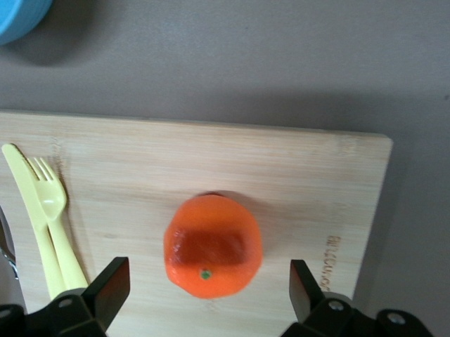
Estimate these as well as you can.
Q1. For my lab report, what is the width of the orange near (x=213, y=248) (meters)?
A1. 0.070m

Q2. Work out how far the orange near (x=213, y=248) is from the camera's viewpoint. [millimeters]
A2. 183mm

